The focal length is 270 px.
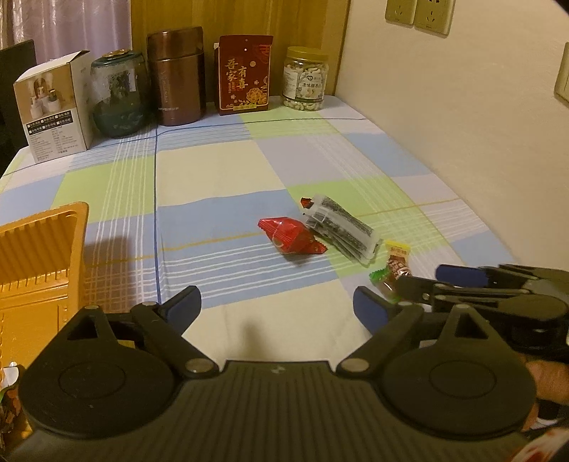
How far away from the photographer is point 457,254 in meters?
0.287

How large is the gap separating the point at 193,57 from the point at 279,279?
0.419m

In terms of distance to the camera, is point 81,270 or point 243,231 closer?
point 81,270

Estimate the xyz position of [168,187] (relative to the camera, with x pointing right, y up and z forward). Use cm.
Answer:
(-14.6, 5.0, 33.6)

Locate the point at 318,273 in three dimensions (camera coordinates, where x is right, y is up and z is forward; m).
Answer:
(0.042, -0.048, 0.259)

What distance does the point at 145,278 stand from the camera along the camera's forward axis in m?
0.236

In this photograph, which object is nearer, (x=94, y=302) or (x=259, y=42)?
(x=94, y=302)

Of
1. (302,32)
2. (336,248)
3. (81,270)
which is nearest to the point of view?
(81,270)

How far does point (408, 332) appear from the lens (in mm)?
74

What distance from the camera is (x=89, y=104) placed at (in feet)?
1.228

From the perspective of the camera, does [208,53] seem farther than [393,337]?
Yes

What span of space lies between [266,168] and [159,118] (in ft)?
0.876

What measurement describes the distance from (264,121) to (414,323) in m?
0.485

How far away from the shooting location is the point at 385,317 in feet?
0.318

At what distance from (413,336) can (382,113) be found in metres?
0.562

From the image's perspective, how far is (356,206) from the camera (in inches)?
13.22

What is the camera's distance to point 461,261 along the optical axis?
10.98 inches

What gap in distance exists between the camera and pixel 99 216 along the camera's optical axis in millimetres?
289

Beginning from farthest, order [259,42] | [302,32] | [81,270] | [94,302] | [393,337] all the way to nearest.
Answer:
1. [302,32]
2. [259,42]
3. [94,302]
4. [81,270]
5. [393,337]

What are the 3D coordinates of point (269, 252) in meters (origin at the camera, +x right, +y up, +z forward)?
(-0.008, -0.029, 0.273)

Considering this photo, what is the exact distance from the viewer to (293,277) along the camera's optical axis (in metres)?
0.253

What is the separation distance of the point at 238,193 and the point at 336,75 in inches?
19.95

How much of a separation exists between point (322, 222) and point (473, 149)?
30.9cm
